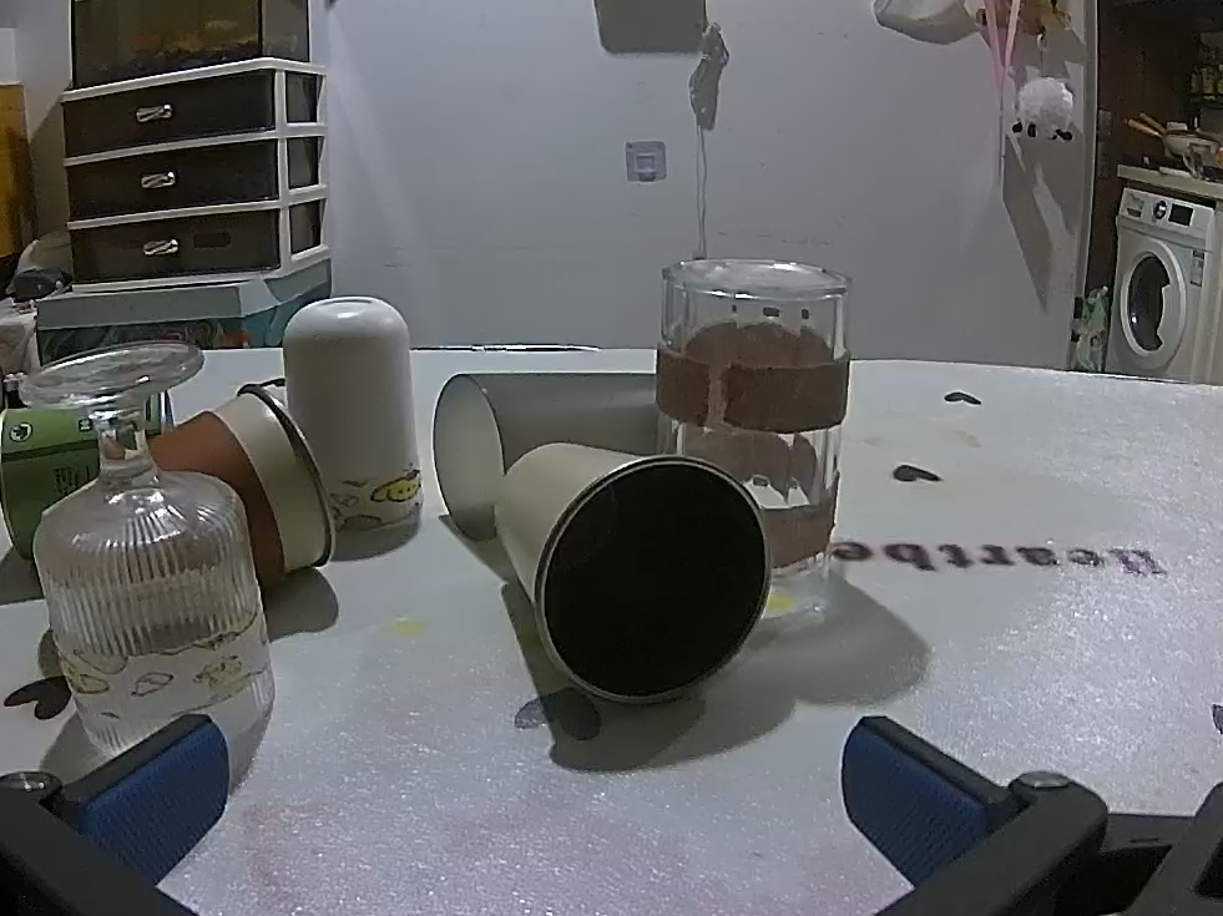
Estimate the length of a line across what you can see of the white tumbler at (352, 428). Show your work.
True span ≈ 11.0 cm
Edge pixels: (342, 298), (361, 531)
Apparent span = sqrt((361 - 342)^2 + (531 - 298)^2) = 234 px
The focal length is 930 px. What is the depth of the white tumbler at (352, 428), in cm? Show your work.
Distance = focal length * true span / apparent span = 930 * 11.0 / 234 = 43.7 cm
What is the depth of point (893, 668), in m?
0.321
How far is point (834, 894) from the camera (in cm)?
22.3
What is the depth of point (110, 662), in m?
0.262
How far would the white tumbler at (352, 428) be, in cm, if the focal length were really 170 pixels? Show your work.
Distance = focal length * true span / apparent span = 170 * 11.0 / 234 = 8.0 cm
